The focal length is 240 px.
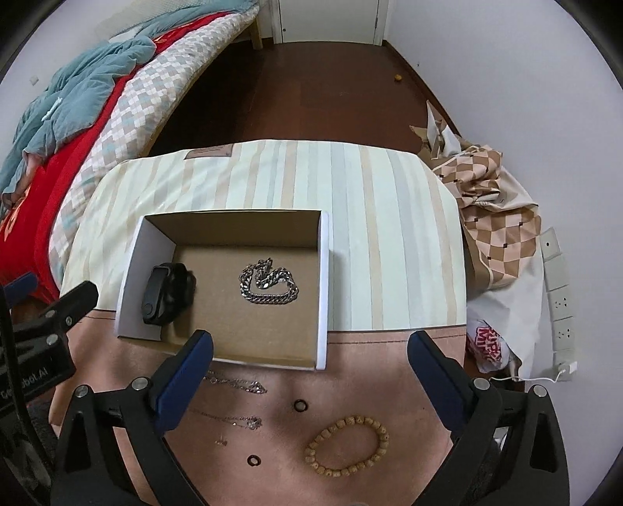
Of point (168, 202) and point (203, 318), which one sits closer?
point (203, 318)

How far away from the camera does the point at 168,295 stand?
0.197 m

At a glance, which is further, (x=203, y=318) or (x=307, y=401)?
(x=203, y=318)

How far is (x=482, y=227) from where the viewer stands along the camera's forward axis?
54.4 centimetres

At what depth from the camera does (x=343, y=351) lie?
8.56 inches

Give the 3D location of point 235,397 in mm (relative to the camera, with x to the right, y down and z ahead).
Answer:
(-73, 131, 202)

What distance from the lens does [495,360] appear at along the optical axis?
17.53 inches

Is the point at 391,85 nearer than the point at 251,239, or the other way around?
the point at 251,239

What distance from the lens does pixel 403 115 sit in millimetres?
992

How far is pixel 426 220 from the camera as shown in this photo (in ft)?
0.841

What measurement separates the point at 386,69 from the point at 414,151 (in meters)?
0.897

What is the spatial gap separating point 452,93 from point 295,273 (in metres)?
1.237

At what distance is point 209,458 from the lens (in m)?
0.176

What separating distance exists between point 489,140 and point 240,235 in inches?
39.15

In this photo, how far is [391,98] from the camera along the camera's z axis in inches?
41.17

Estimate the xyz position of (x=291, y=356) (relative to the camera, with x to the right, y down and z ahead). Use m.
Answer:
(-0.018, 0.088, 0.217)

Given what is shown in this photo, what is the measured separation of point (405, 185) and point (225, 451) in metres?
0.368

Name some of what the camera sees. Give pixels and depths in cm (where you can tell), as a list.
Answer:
- open cardboard box (322, 288): 16.5 cm
- bag (495, 217): 51.6 cm
- wooden bead bracelet (346, 445)
- silver chain bracelet (267, 283)
- black wristband (166, 290): 19.4 cm
- table cloth (370, 241): 25.4 cm
